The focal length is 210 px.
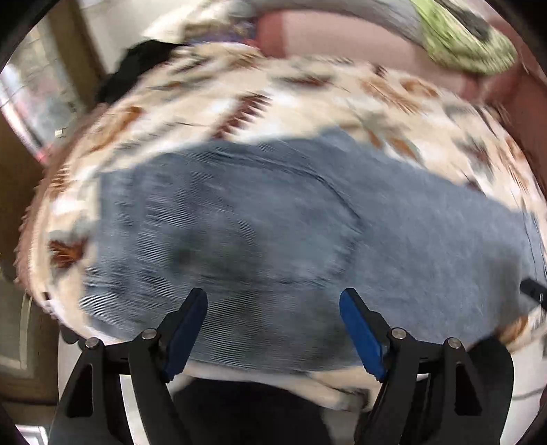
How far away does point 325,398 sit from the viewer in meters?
0.13

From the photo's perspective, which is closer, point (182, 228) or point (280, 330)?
point (280, 330)

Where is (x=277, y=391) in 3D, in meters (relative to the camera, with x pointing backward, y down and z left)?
(-0.120, 0.123, -0.003)

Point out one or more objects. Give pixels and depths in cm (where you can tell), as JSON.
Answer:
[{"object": "black garment", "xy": [134, 66]}, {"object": "leaf-patterned blanket", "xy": [273, 94], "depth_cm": 32.9}, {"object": "pink cushion", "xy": [342, 42]}, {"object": "green cloth", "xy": [463, 42]}]

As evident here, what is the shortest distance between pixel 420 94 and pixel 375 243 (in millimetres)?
489

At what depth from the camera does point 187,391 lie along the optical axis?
0.366 feet

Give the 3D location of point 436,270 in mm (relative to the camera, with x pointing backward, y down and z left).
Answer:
(-148, 40, -148)

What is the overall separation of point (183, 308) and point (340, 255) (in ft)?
0.38

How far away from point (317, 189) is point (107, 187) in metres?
0.22

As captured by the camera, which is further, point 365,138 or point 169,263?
point 365,138

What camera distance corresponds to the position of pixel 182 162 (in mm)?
174

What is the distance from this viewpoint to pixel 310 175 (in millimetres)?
185

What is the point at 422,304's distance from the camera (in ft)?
0.45

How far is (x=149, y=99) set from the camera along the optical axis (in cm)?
34.1

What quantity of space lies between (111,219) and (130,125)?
25.4 centimetres

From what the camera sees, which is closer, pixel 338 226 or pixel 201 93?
pixel 338 226

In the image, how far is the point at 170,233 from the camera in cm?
15.1

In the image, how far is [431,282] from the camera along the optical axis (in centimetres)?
14.3
